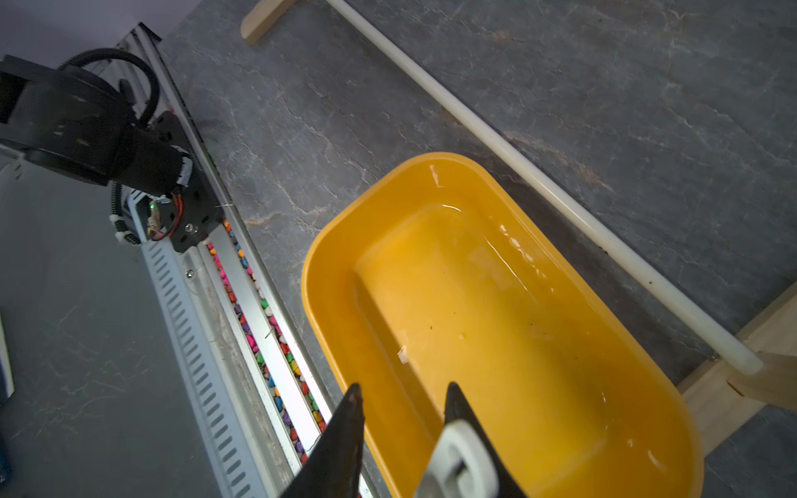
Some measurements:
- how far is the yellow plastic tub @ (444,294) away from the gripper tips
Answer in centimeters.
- About 15.9 cm from the yellow plastic tub.
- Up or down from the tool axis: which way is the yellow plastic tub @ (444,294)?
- It's down in the gripper's frame.
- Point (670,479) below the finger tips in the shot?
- Yes.
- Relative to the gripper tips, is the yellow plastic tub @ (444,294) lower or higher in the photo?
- In the photo, the yellow plastic tub @ (444,294) appears higher than the gripper tips.
